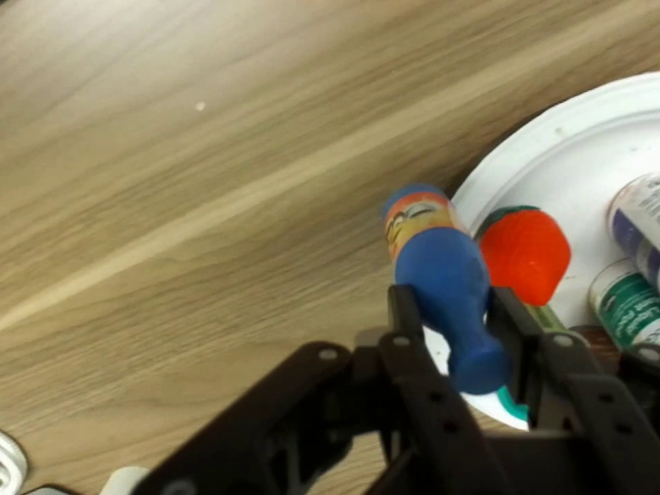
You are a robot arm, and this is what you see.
<question>I want to know how far point 581,195 is from the camera.</question>
<answer>25.1 centimetres</answer>
<question>How far would I have to move to get from the blue bottle near 441,269 to the red-orange toy near 527,254 in a straight line?</question>
<answer>8.0 centimetres</answer>
<question>Is the red-orange toy near 527,254 nearer to the camera than the blue bottle near 441,269, or the other way round?</question>
<answer>the blue bottle</answer>
<question>What distance separates point 95,383 from the camera?</question>
<answer>33.3 centimetres</answer>
<question>What is the distance between the camera and point 71,234?</question>
<answer>28.3 centimetres</answer>
<question>Tell which is farther away: point 230,475 or point 301,263.</question>
<answer>point 301,263</answer>
<question>distance from camera to point 69,474?</question>
<answer>37.7 centimetres</answer>
